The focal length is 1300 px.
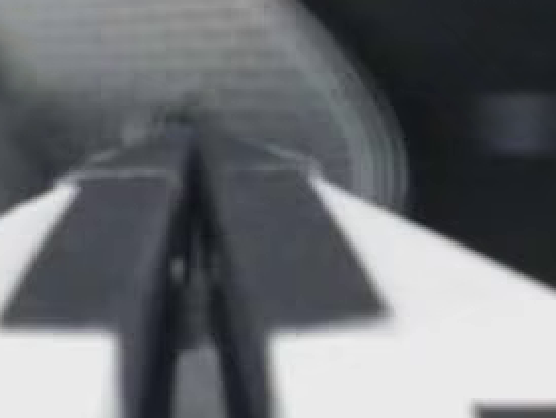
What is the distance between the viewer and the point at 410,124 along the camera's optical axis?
42.8cm

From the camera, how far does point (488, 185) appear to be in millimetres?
421

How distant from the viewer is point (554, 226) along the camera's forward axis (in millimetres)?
415

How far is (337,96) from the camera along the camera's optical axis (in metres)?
0.410

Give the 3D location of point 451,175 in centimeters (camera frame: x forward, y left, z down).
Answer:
(42.5, -5.6, -1.1)

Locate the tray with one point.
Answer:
(185,15)

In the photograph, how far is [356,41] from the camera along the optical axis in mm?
432

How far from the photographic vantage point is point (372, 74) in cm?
43.1

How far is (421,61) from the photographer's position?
42.5cm

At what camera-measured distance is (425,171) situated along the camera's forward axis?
0.428 m
